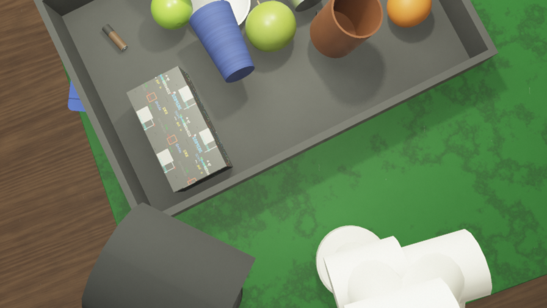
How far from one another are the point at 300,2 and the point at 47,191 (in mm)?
1022

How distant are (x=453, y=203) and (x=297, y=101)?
0.995 feet

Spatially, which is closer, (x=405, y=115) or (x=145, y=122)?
(x=145, y=122)

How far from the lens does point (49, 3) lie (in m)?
0.831

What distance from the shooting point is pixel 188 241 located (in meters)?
0.309

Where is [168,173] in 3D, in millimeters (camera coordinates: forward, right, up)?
(798, -161, -29)

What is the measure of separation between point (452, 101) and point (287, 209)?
32.3 cm

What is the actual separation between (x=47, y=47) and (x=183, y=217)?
93.4 cm

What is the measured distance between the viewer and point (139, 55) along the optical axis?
87.8 centimetres

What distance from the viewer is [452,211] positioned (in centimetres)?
84.8

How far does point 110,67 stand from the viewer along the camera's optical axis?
877mm

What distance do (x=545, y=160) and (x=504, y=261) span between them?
0.177 m

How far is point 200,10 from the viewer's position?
784mm

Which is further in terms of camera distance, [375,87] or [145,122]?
[375,87]

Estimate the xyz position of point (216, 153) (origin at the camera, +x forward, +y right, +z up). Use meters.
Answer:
(0.793, -0.087, 0.001)

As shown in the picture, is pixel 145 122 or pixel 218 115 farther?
pixel 218 115

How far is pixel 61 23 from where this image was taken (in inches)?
33.94

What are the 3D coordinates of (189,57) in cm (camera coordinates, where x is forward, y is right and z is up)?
(87.5, -14.0, 16.2)

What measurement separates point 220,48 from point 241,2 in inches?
5.20

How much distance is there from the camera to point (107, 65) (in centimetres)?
87.8

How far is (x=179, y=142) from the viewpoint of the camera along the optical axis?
799 millimetres
